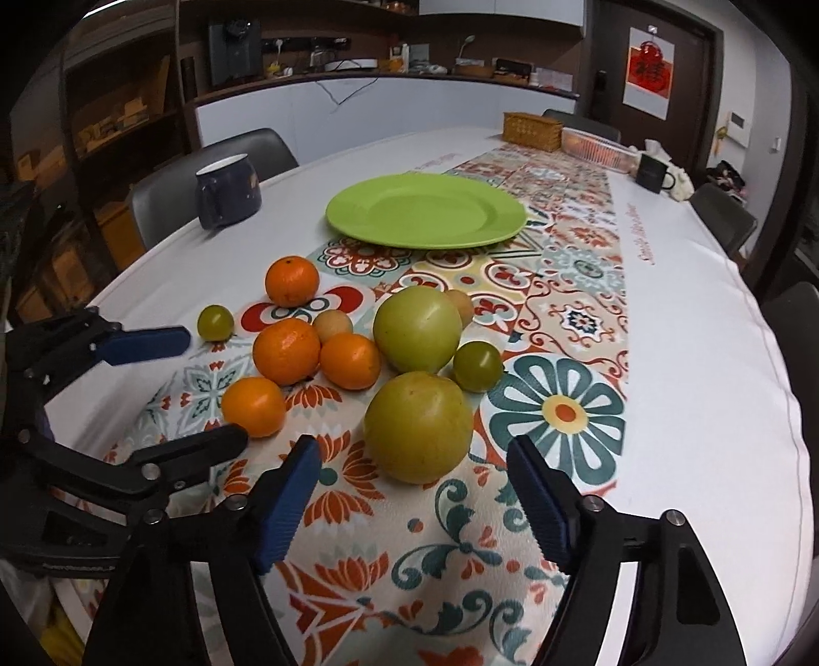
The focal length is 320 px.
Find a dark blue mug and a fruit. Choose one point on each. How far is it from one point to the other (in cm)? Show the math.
Dark blue mug: pixel (229, 195), depth ≈ 31.7 cm
Fruit: pixel (419, 417), depth ≈ 12.0 cm
Gap in the image plane ≈ 32.9 cm
Depth gap = 31.7 - 12.0 = 19.7 cm
Total distance = √(gap in the image plane² + depth gap²) = √(32.9² + 19.7²) = 38.3 cm
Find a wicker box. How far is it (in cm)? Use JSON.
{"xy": [530, 130], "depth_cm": 68.7}
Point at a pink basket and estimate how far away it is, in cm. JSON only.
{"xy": [587, 146], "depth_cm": 66.1}
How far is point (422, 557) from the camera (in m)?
0.119
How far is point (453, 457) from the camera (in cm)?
12.4
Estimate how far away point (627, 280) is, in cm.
26.8
